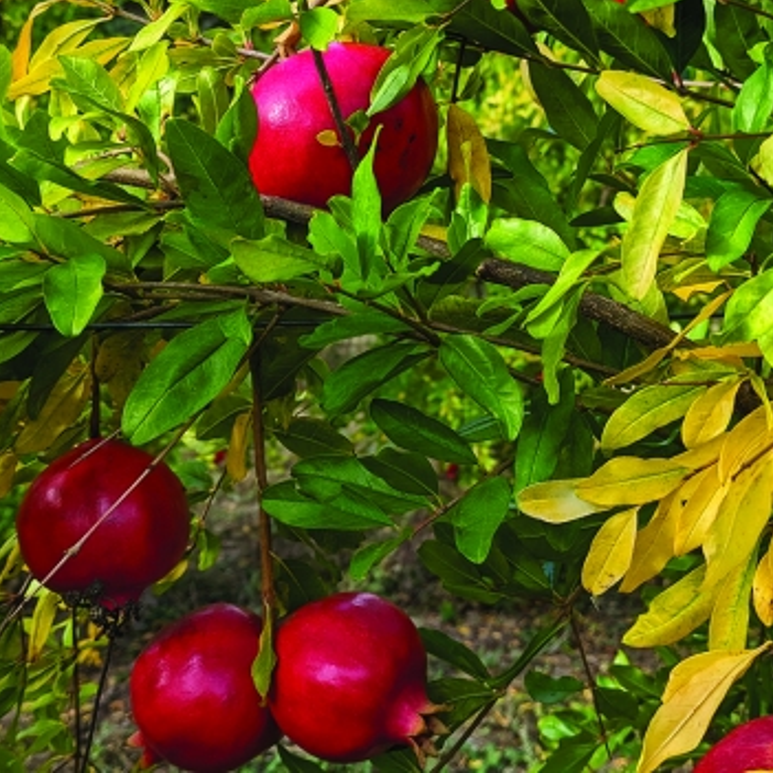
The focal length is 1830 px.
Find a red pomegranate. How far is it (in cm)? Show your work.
Pixel: (311, 115)
Opposite edges: (260, 124), (437, 135)
Apparent span = sqrt((437 - 260)**2 + (135 - 124)**2) = 177 px
True span ~ 7.8 cm
Distance = focal length * true span / apparent span = 1830 * 7.8 / 177 = 80.6 cm
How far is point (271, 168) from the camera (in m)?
0.812
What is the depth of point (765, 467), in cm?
70.9
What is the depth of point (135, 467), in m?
0.875
